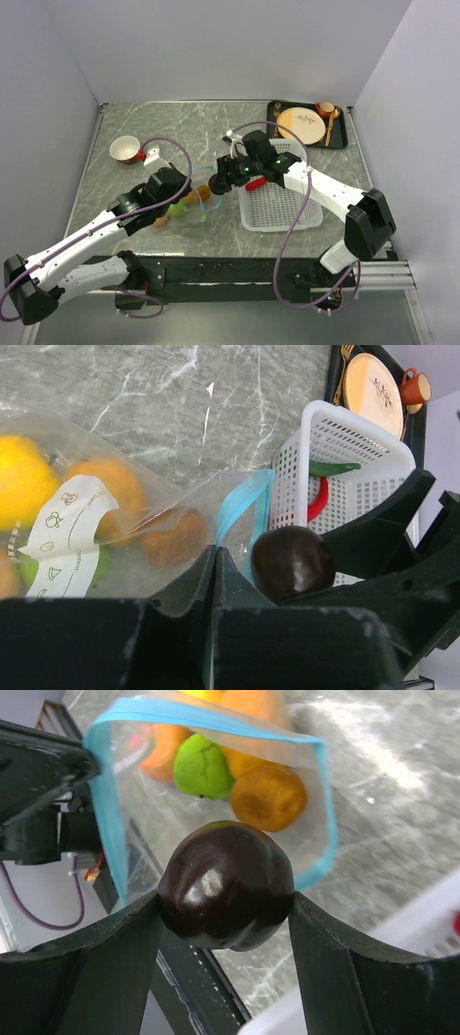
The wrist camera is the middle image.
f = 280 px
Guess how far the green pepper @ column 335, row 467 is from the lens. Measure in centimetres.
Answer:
46.5 centimetres
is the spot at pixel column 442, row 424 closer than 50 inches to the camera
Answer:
Yes
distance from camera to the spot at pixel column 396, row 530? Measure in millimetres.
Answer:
214 millimetres
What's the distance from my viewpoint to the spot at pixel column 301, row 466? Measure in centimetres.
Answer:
32.3 centimetres
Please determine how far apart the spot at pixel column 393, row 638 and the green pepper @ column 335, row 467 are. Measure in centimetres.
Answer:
34.7 centimetres
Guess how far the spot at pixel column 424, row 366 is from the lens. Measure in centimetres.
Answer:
65.5 centimetres
